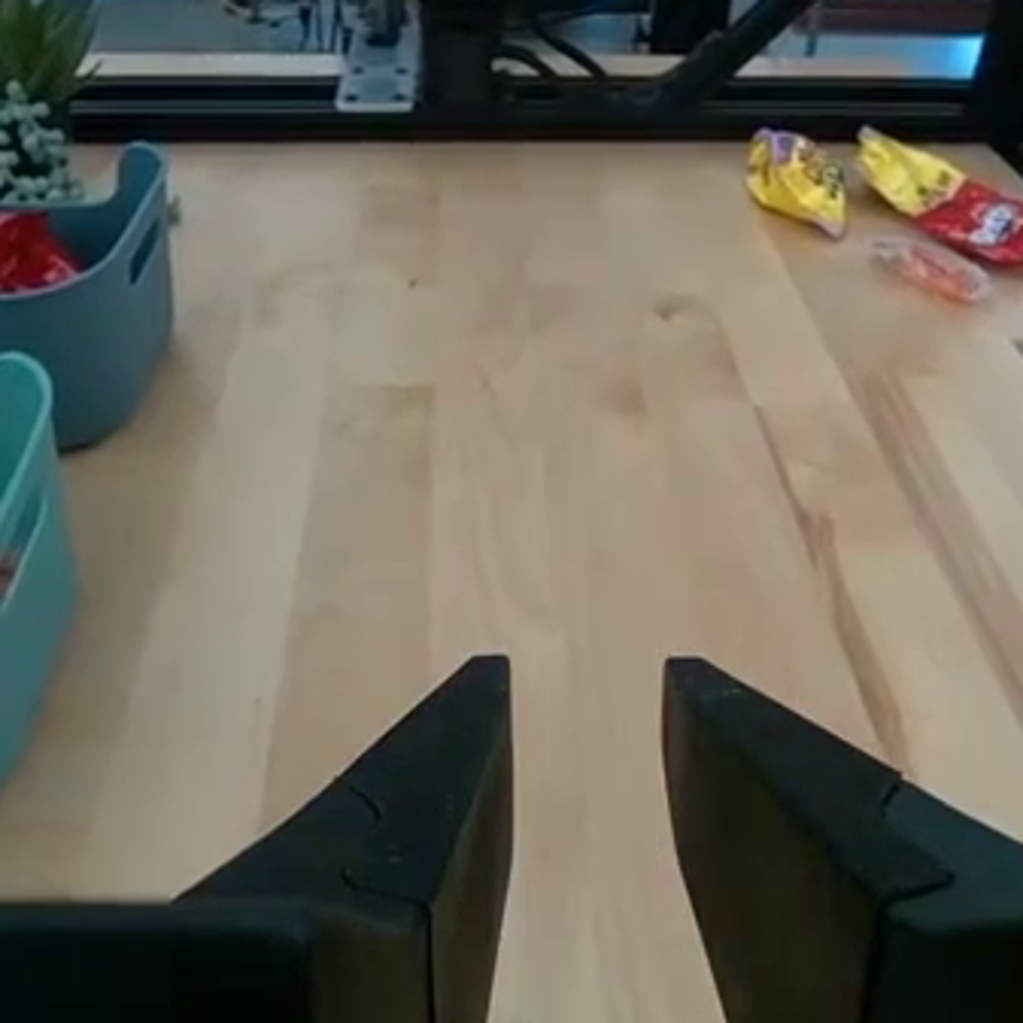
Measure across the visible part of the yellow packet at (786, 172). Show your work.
True size ≈ 6.5 cm
Edges: (749, 156), (846, 199)
Size in pixels = sqrt((846 - 749)^2 + (199 - 156)^2) = 106 px
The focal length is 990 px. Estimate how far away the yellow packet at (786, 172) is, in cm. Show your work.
Depth = focal length * true size / size in pixels = 990 * 6.5 / 106 = 60.7 cm
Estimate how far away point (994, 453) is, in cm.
41.2
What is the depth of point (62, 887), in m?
0.263
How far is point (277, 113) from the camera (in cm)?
63.4
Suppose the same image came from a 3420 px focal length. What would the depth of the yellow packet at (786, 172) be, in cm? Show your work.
Depth = focal length * true size / size in pixels = 3420 * 6.5 / 106 = 209.7 cm
